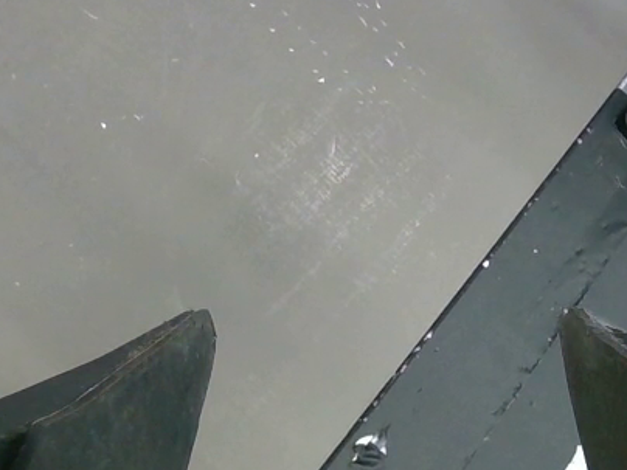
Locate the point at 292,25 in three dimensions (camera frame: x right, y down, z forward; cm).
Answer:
(-1.1, -11.1, 32.7)

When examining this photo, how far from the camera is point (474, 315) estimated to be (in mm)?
331

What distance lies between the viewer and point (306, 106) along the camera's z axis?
0.324 metres

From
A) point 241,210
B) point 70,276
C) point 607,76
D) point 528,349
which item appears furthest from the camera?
point 607,76

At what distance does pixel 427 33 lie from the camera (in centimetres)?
34.5

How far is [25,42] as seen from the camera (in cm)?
29.8

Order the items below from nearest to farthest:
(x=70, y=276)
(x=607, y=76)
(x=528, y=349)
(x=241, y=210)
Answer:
1. (x=70, y=276)
2. (x=241, y=210)
3. (x=528, y=349)
4. (x=607, y=76)

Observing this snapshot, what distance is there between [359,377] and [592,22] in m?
0.267

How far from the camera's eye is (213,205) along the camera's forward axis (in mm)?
309

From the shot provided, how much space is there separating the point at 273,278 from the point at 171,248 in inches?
2.03

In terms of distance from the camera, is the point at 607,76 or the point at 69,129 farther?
the point at 607,76

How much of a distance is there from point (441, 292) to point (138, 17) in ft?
0.688

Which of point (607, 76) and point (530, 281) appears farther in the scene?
point (607, 76)

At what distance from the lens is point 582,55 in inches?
14.49

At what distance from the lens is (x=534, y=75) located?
358mm

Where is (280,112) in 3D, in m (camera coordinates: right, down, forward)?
(-0.017, -0.064, 0.321)

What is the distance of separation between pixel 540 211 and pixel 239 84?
0.609 feet

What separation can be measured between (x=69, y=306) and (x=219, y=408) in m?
0.084

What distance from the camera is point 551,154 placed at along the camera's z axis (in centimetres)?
35.5

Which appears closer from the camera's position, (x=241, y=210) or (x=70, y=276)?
(x=70, y=276)

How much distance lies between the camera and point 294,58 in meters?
0.326

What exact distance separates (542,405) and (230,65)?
253 mm

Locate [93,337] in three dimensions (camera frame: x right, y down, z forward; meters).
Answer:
(-0.101, 0.047, 0.290)
